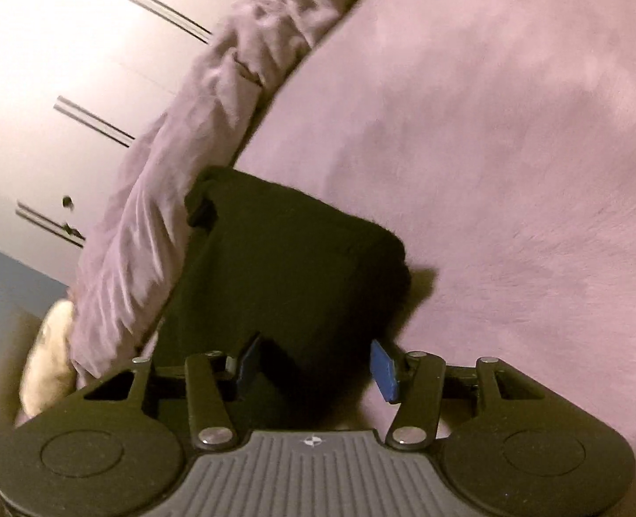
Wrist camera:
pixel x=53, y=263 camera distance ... 187 centimetres
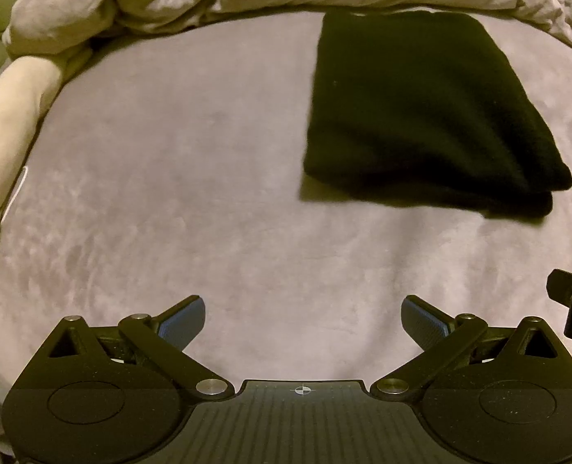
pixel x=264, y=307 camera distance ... 28 centimetres
